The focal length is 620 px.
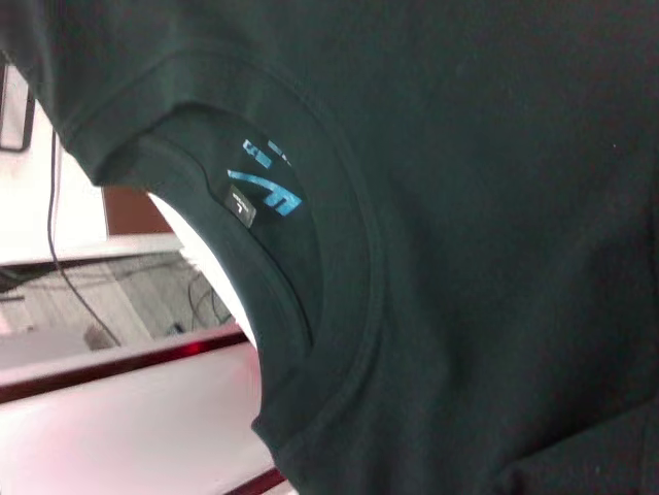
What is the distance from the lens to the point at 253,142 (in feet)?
0.89

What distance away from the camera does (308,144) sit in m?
0.26

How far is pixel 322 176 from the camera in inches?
10.01

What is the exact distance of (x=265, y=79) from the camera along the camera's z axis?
0.26 m

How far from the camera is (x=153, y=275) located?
1319 mm

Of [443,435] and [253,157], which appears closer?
[443,435]

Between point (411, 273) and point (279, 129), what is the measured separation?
0.278 ft

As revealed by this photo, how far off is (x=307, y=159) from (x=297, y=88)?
0.096 feet

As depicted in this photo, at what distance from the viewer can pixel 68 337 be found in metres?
1.28

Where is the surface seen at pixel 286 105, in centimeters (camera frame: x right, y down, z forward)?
(-2.0, -6.0, 25.9)

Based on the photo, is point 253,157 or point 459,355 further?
point 253,157

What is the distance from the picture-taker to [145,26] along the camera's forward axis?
0.30m

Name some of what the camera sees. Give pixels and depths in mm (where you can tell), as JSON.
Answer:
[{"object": "cable", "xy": [67, 281]}, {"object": "collar", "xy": [340, 310]}, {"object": "small blue neck label", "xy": [283, 198], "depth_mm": 269}]

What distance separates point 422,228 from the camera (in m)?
0.23

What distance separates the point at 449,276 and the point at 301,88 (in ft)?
0.32

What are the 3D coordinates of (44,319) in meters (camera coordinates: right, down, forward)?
(-0.724, 0.173, 1.565)

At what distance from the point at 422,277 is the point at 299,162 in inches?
2.86
